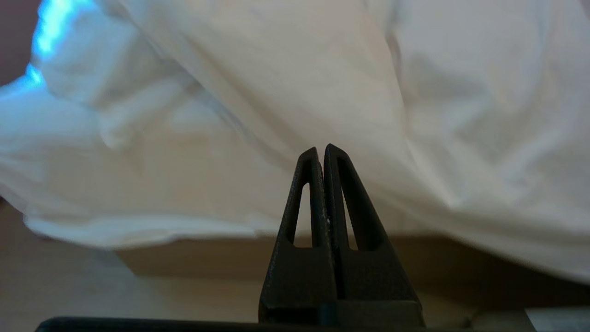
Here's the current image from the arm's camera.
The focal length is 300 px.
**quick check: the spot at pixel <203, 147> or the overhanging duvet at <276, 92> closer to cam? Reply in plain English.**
Between the spot at pixel <203, 147> and the overhanging duvet at <276, 92>, the one closer to the camera is the overhanging duvet at <276, 92>.

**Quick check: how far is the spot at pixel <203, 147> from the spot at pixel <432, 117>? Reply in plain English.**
In the real scene, the spot at pixel <203, 147> and the spot at pixel <432, 117> are separated by 31.7 centimetres, point to point.

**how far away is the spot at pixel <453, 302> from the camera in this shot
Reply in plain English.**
The scene depth at the spot at pixel <453, 302> is 64.9 centimetres.

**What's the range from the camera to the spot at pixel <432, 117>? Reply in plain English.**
Relative to the camera, the spot at pixel <432, 117> sits at a depth of 32.1 centimetres.

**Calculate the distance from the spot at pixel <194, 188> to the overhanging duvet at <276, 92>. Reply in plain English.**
The spot at pixel <194, 188> and the overhanging duvet at <276, 92> are 28.0 centimetres apart.

